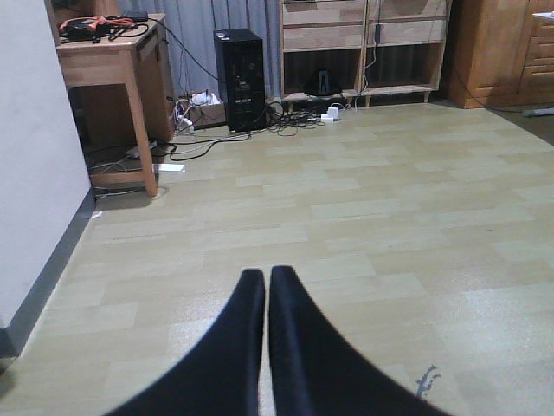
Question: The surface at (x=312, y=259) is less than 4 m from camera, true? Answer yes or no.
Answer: Yes

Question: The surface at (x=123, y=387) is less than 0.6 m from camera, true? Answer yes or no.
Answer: No

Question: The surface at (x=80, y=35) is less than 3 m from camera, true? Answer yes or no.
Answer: Yes

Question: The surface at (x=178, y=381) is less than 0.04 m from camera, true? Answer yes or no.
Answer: No

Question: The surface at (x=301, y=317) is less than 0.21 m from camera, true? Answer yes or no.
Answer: Yes

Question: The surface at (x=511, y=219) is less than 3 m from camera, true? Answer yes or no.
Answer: Yes

